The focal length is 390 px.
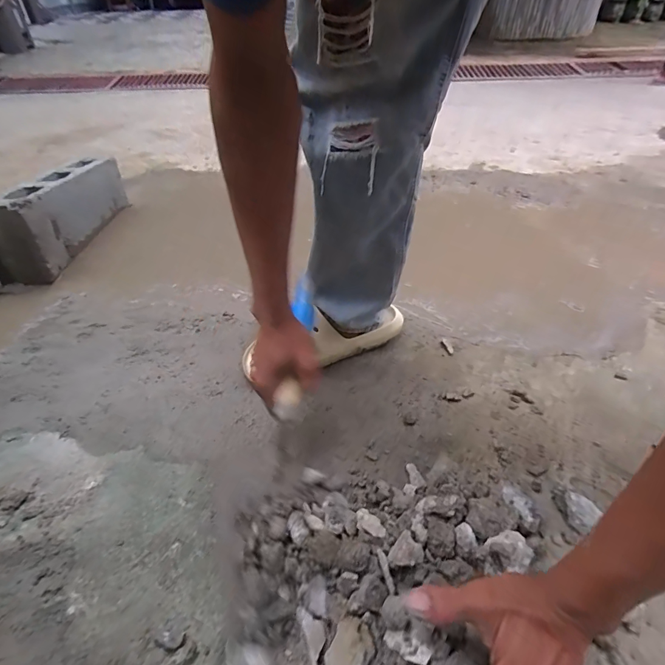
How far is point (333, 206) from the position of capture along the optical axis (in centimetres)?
45.8

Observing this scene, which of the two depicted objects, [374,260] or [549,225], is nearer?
[374,260]

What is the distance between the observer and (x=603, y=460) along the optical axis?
1.660ft

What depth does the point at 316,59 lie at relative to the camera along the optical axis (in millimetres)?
374

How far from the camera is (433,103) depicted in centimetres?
41.1

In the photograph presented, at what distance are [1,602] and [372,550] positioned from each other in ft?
1.188

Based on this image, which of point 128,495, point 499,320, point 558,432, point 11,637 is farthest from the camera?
point 499,320

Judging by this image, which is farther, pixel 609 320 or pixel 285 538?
pixel 609 320

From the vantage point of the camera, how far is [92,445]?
1.681 ft

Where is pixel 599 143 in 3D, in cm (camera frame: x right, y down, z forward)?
(98.2, -70.0, 149.9)

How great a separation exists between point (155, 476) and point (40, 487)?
138mm

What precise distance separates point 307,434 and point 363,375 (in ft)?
0.451

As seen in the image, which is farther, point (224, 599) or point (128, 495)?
point (128, 495)

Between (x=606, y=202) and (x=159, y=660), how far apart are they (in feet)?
4.336

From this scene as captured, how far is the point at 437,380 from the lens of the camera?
602 mm

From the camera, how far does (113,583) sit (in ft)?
1.282

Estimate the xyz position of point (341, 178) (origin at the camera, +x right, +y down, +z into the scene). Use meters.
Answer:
(0.010, -0.173, 0.441)

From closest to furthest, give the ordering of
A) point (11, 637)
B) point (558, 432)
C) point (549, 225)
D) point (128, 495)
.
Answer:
point (11, 637) < point (128, 495) < point (558, 432) < point (549, 225)

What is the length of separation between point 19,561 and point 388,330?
0.537m

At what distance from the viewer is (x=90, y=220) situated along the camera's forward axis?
909 millimetres

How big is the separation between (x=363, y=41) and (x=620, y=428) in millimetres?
554

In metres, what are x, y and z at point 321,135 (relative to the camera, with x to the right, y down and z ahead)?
(-0.013, -0.213, 0.420)

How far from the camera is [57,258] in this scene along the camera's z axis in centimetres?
80.0
